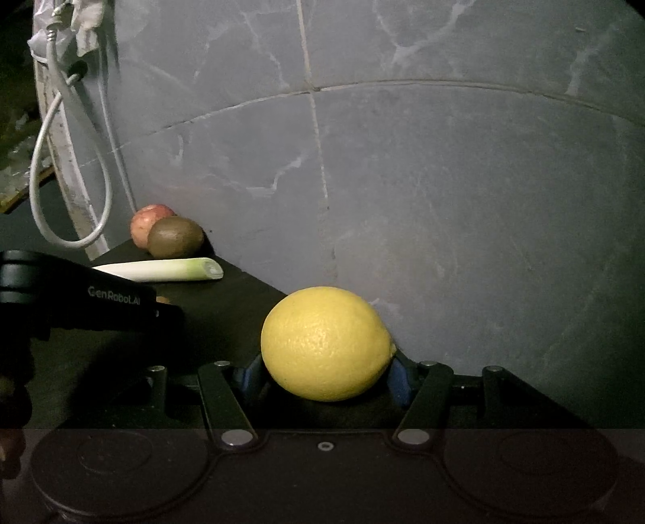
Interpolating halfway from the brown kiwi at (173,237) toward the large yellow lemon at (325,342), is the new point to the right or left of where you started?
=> Right.
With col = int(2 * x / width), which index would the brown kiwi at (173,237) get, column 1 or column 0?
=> Column 0.
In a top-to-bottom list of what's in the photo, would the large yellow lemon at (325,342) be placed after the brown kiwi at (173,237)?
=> Yes.
